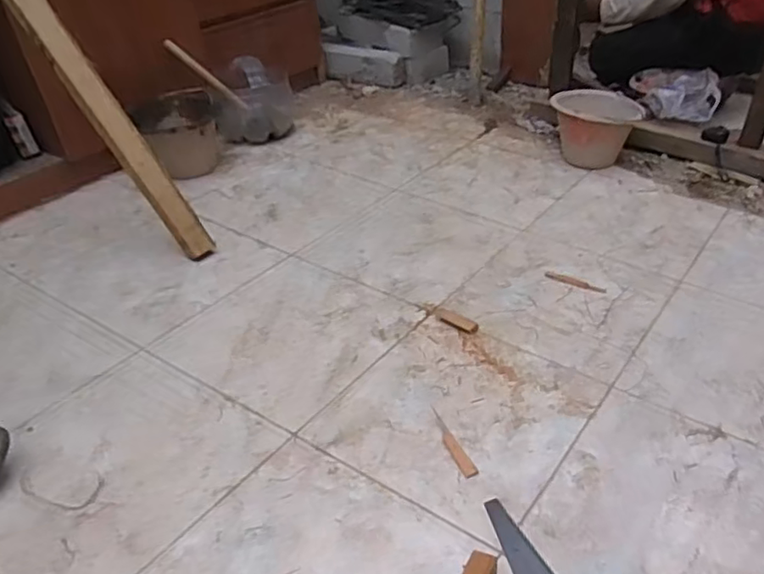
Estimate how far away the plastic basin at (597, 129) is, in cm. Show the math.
Edge pixels: (553, 109), (645, 110)
Physical size ≈ 26.6 cm
Size in the image = sqrt((645 - 553)^2 + (110 - 109)^2) = 92 px
Focal length ≈ 620 px
Depth = focal length * physical size / size in the image = 620 * 26.6 / 92 = 179.3 cm
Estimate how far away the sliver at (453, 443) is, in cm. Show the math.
Edge pixels: (433, 412), (477, 474)
Physical size ≈ 12.4 cm
Size in the image = sqrt((477 - 433)^2 + (474 - 412)^2) = 76 px
Depth = focal length * physical size / size in the image = 620 * 12.4 / 76 = 101.2 cm
